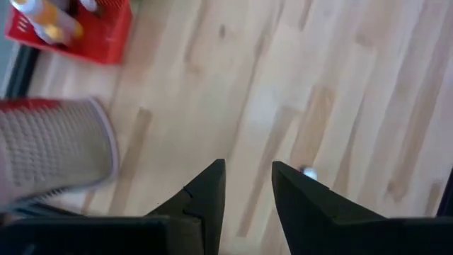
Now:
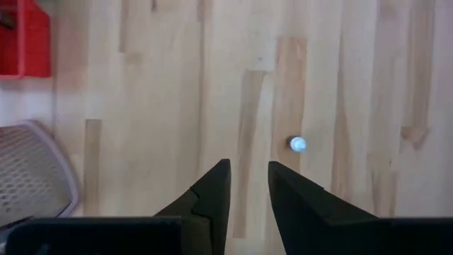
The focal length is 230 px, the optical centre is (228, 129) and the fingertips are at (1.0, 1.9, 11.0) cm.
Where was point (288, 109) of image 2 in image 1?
[307, 143]
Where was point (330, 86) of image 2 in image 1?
[344, 133]
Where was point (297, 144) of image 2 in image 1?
[308, 173]
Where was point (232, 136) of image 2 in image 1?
[257, 155]
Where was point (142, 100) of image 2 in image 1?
[191, 106]
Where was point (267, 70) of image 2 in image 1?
[298, 109]
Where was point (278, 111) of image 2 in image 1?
[299, 143]
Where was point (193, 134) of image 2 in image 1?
[225, 145]
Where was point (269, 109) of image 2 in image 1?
[292, 140]
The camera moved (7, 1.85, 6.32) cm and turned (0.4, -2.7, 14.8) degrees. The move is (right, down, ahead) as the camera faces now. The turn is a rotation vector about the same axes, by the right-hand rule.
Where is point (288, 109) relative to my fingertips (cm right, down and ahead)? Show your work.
Match in image 1: (307, 143)
Lens distortion: small
Corrected for the turn = (307, 143) rotated by (-0.4, 2.7, -14.8) degrees = (320, 122)
Parallax in x = 320 - 288 = 32 px
Pixels from centre = 320 - 228 = 92 px
Depth = (focal length · move right - pixels from centre · move ahead) / parallax = (230 · 7 - 92 · 6.32) / 32 = (1610 - 581.44) / 32 = 1028.56 / 32 = 32.1 cm
Right of the camera = (x - centre x) · depth / focal length = (288 - 228) · 32.1 / 230 = 8.4 cm
Down from the camera = (y - centre y) · depth / focal length = (109 - 129) · 32.1 / 230 = -2.8 cm
From the fingertips = (right, down, depth) - fingertips = (8.4, -2.8, 32.1) - (1.0, 1.9, 11.0) = (7.4, -4.7, 21.1) cm
Between the fingers? no
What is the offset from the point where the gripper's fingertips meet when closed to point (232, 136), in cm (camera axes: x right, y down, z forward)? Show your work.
Match in image 1: (257, 155)
Lens distortion: small
Corrected for the turn = (257, 155) rotated by (-0.4, 2.7, -14.8) degrees = (274, 147)
Parallax in x = 274 - 232 = 42 px
Pixels from centre = 274 - 228 = 46 px
Depth = (focal length · move right - pixels from centre · move ahead) / parallax = (230 · 7 - 46 · 6.32) / 42 = (1610 - 290.72) / 42 = 1319.28 / 42 = 31.4 cm
Right of the camera = (x - centre x) · depth / focal length = (232 - 228) · 31.4 / 230 = 0.5 cm
Down from the camera = (y - centre y) · depth / focal length = (136 - 129) · 31.4 / 230 = 1.0 cm
From the fingertips = (right, down, depth) - fingertips = (0.5, 1.0, 31.4) - (1.0, 1.9, 11.0) = (-0.5, -0.9, 20.4) cm
Between the fingers? no
